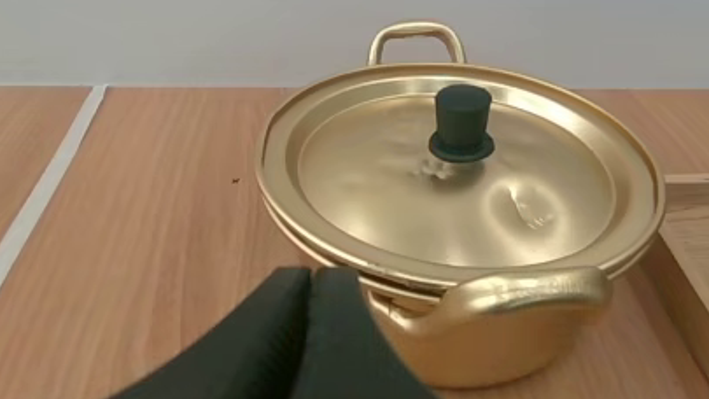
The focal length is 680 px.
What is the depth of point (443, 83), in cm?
34.7
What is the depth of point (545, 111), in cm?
33.0
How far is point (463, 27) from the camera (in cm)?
47.5
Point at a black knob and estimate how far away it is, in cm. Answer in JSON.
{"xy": [459, 139], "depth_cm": 27.7}
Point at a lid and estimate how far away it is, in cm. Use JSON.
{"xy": [424, 174], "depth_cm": 27.0}
